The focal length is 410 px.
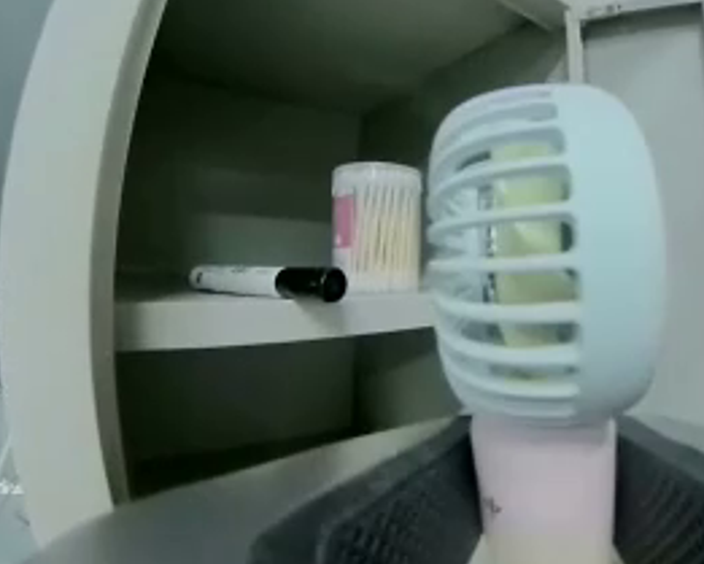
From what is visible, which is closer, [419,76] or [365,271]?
[365,271]

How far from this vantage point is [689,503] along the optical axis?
0.051m

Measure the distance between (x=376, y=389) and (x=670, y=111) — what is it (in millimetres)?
478

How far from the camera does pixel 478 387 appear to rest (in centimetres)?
7.4

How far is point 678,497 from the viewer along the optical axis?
55mm

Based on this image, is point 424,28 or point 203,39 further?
point 203,39

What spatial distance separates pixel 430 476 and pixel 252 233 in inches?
20.24

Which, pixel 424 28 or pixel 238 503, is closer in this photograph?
pixel 238 503

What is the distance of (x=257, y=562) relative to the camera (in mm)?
56

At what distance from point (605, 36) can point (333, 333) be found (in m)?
0.274

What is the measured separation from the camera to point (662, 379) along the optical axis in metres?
0.205

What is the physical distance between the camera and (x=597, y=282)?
0.052 meters

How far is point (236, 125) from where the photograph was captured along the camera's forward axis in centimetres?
54.4

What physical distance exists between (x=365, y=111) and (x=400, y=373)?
35.9cm

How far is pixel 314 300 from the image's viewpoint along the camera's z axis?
0.741 feet

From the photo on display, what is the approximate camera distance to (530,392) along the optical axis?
6.5cm

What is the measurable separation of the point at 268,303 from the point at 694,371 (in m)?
0.249

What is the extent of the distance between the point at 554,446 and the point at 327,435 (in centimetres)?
55.5

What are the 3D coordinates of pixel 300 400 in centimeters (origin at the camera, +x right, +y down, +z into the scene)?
(-7.4, 16.0, 59.2)

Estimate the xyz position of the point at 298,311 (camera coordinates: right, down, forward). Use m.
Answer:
(-0.027, 0.015, 0.223)

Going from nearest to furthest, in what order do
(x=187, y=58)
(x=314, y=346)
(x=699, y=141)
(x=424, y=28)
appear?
1. (x=699, y=141)
2. (x=424, y=28)
3. (x=187, y=58)
4. (x=314, y=346)

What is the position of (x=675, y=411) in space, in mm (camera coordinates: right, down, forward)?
(192, 92, 197)

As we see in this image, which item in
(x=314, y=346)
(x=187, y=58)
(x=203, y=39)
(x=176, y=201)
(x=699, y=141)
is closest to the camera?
(x=699, y=141)
